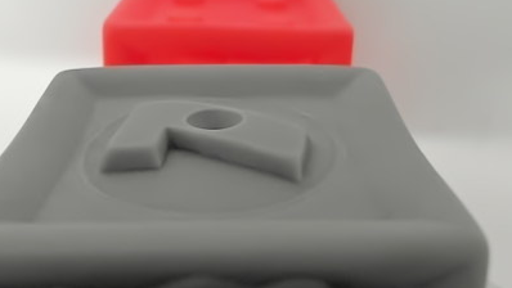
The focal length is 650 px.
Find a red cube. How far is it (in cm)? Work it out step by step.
Location: (170, 19)
Edge pixels: (104, 22), (346, 20)
Span in the image = √((346 - 104)² + (22 - 20)²) = 242 px
Physical span ≈ 5.5 cm
Depth = focal length × physical span / span in the image = 650 × 5.5 / 242 = 14.8 cm
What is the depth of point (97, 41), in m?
0.193
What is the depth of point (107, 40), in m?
0.139
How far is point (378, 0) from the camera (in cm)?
18.9
